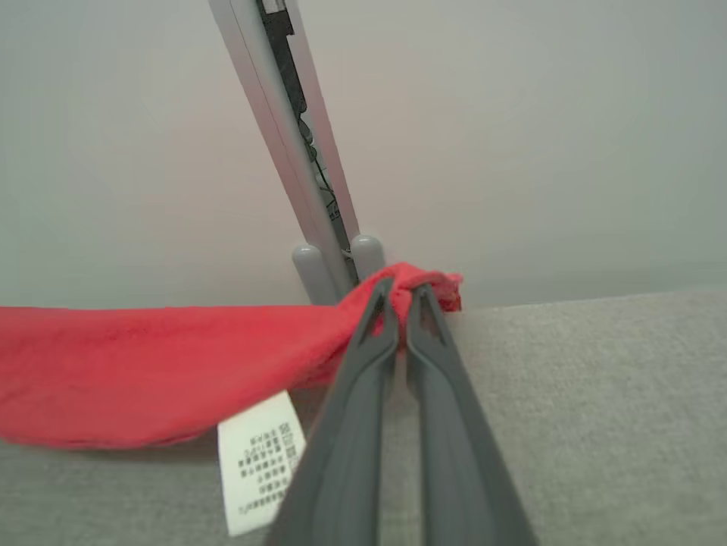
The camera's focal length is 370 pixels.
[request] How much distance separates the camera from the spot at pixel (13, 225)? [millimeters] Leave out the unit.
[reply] 510
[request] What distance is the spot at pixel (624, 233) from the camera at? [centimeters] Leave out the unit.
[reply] 42.2
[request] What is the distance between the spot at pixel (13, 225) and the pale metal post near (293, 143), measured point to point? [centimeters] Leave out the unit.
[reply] 39.5
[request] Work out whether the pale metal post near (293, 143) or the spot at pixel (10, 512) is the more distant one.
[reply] pale metal post near (293, 143)
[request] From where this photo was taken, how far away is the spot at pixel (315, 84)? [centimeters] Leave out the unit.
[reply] 37.1
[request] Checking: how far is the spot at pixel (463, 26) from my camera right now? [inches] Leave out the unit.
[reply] 12.6
